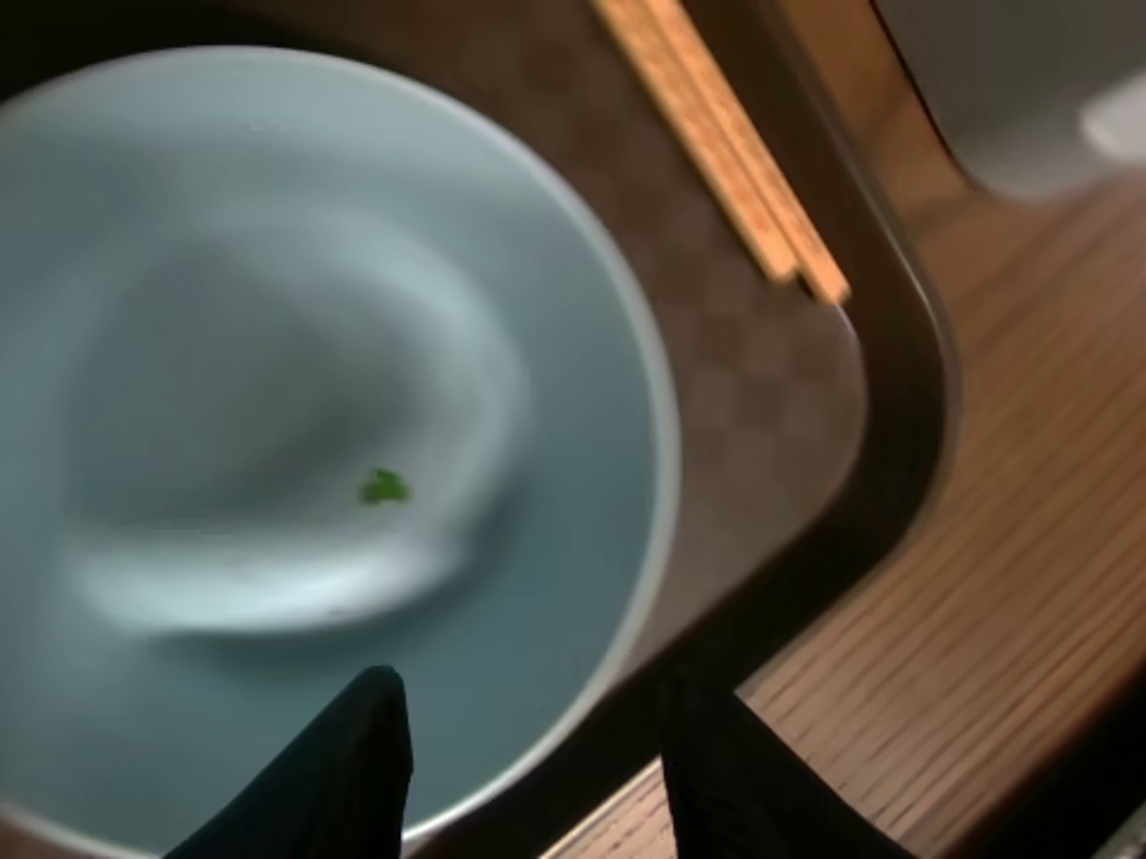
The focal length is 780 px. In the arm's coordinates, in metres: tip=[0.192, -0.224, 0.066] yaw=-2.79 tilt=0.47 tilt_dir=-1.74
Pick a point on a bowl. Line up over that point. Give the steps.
Bowl: pixel (235, 428)
Where the gripper would land: (447, 573)
Error right in the picture ~ -0.042 m
Error up in the picture ~ 0.031 m
Picture right, in the arm's axes = (cos(yaw), sin(yaw)) = (cos(-2.79), sin(-2.79)) = (-0.939, -0.344)
Picture up, in the arm's axes = (-sin(yaw), cos(yaw)) = (0.344, -0.939)
Move = error right * picture right + error up * picture up = -0.042 * (-0.939, -0.344) + 0.031 * (0.344, -0.939) = (0.050, -0.015) m
New position = tip + move = (0.192, -0.224) + (0.050, -0.015) = (0.242, -0.239) m
Distance to move = sqrt(0.050**2 + (-0.015)**2) = 0.052 m
Lined up before the move (within 0.02 m)? 0.052 >= 0.02, so no
